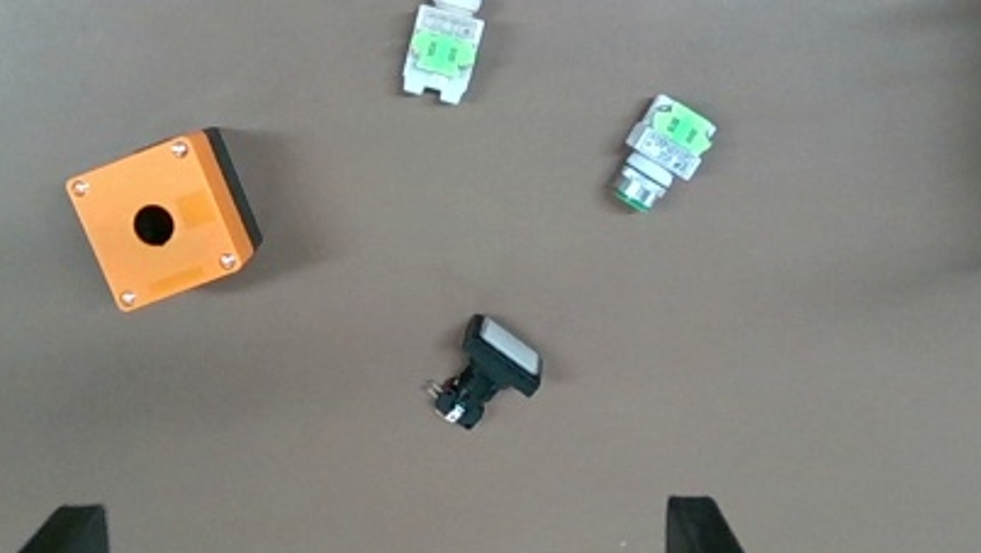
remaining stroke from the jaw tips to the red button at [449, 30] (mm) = 367
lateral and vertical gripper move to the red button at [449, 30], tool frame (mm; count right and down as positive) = (7, -105)
